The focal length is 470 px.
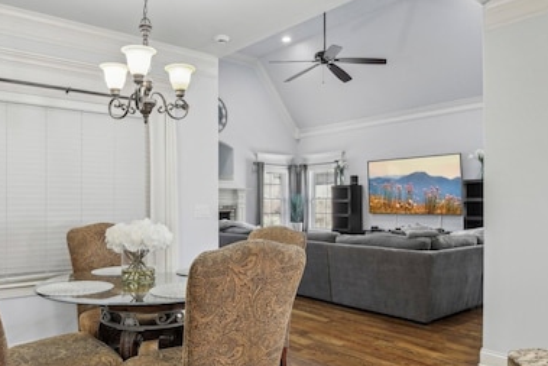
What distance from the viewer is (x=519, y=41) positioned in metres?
3.34

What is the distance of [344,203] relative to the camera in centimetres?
942

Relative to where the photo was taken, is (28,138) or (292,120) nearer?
(28,138)

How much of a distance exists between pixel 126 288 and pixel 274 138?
25.2ft

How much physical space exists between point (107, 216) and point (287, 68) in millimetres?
5990

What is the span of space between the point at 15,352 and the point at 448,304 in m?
3.87

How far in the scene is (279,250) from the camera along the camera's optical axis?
1793 millimetres

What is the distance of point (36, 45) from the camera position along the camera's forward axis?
11.3 ft

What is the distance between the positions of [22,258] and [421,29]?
6.17 metres

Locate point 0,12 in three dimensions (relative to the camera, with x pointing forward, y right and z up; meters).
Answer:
(3.23, -1.96, 1.22)

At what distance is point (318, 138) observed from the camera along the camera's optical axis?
396 inches

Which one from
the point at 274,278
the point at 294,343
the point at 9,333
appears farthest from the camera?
the point at 294,343

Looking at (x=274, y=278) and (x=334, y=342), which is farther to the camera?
(x=334, y=342)

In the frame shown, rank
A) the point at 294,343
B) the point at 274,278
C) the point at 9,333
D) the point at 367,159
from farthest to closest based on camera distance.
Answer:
the point at 367,159, the point at 294,343, the point at 9,333, the point at 274,278

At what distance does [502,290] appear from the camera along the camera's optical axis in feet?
11.2

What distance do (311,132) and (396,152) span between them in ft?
6.43

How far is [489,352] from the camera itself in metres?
3.43

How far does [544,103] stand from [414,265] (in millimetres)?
1798

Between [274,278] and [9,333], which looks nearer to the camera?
[274,278]

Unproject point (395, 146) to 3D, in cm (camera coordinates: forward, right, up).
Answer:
(899, 218, 65)

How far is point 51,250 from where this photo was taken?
3454mm

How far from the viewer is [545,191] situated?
3.22 meters

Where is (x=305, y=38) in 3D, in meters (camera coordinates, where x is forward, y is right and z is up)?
(8.07, 0.50, 2.41)
